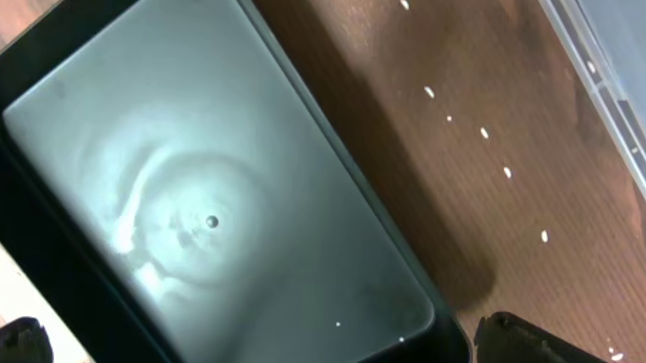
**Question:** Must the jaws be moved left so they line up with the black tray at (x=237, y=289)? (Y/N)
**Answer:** Y.

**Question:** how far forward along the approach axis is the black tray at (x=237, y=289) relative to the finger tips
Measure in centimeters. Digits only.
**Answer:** 15.4

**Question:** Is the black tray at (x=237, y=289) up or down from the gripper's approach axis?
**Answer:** down

